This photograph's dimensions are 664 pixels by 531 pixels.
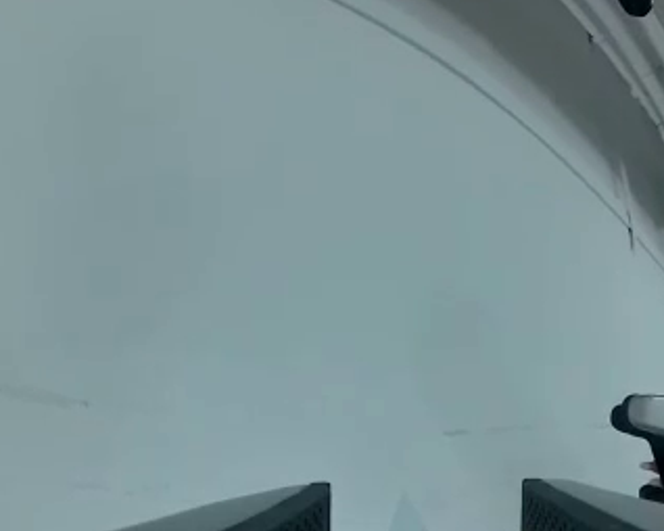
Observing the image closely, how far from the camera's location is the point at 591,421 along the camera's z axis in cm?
74.8

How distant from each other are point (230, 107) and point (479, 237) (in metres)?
0.644

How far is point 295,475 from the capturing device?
463 mm

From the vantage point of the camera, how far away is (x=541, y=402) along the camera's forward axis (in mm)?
691

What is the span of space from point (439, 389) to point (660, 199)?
3043 mm

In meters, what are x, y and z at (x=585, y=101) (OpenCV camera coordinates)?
(1.522, -1.164, 1.550)

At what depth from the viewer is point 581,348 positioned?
824mm

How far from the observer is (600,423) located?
762 millimetres

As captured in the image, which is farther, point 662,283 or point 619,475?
point 662,283

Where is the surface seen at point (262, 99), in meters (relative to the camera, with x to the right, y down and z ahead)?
(-0.153, -0.340, 0.653)

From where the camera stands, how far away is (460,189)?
794 millimetres

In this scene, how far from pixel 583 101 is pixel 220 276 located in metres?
2.265

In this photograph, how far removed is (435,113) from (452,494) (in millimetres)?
980

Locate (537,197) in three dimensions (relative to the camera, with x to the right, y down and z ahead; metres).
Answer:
(0.689, -0.266, 0.944)

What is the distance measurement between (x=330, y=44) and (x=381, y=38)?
0.613 feet

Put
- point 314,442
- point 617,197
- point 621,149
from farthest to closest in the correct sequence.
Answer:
point 621,149 → point 617,197 → point 314,442

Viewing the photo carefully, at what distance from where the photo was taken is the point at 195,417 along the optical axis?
451 millimetres

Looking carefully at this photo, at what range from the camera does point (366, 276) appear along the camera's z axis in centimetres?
62.2

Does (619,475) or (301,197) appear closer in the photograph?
(301,197)

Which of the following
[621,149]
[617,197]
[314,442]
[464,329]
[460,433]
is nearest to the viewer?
[314,442]

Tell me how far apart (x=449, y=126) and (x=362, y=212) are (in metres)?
0.439

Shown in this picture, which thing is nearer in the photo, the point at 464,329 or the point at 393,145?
the point at 464,329

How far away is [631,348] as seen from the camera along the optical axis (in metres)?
0.979
